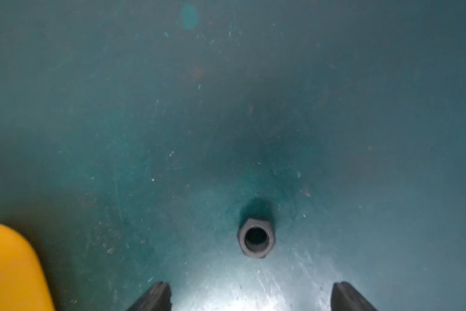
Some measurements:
To be in line with the single black nut near (256, 237), the fingertips should slide 8 mm to the right.
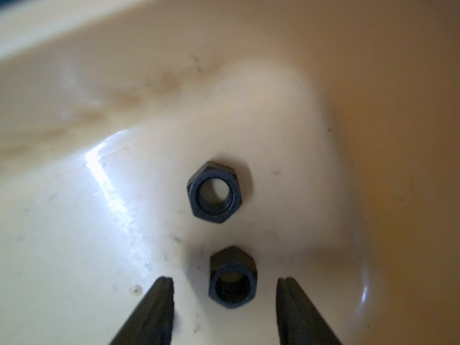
To be in line with the black nut near (231, 279), the fingertips should slide 7 mm to the right.
